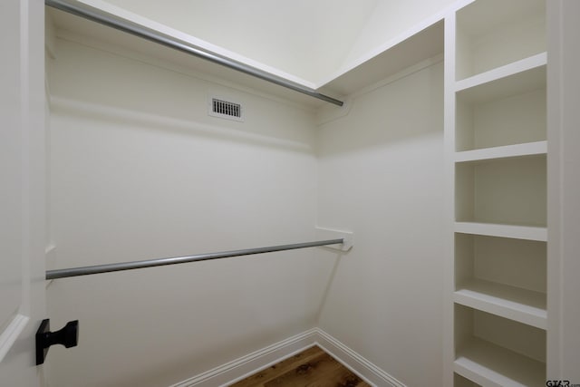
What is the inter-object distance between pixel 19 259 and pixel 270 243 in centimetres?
149

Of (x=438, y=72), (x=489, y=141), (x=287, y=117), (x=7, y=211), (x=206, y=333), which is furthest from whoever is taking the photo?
(x=287, y=117)

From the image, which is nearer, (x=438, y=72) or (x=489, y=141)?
(x=489, y=141)

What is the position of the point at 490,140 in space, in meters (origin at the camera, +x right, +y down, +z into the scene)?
(0.94, -0.25, 1.05)

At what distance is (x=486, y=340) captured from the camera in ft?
3.45

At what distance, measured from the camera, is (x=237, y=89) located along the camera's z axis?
1616 millimetres

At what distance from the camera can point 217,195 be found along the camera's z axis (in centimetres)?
154

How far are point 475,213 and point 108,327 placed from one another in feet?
6.50

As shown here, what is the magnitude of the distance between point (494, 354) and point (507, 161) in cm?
84

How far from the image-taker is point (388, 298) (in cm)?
146

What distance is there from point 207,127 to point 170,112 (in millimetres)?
222

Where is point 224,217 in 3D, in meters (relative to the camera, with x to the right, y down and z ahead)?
(-0.46, 0.16, 1.56)

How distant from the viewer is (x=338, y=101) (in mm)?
1727

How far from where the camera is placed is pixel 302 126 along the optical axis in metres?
1.96

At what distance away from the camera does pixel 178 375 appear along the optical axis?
1.38 meters

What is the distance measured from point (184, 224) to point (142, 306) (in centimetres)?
51

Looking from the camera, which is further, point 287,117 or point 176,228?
point 287,117

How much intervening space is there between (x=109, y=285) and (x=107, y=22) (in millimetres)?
1259

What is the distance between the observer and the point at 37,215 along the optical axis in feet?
1.39

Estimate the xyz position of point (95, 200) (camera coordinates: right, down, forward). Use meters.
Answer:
(-1.02, 0.04, 1.17)

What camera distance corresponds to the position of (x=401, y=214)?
1414mm

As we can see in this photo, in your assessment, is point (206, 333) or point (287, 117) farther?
point (287, 117)

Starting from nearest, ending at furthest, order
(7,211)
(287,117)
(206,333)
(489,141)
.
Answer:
(7,211) < (489,141) < (206,333) < (287,117)
